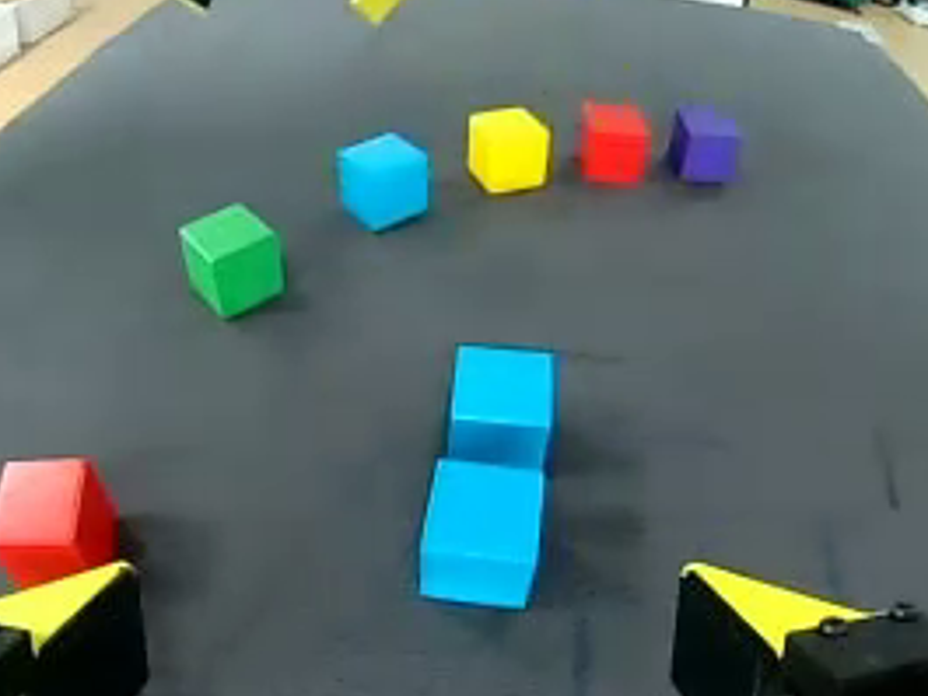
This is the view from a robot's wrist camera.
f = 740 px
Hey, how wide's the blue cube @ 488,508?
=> roughly 3.0 centimeters
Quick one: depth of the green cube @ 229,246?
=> roughly 27.8 centimeters
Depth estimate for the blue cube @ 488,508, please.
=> roughly 19.1 centimeters
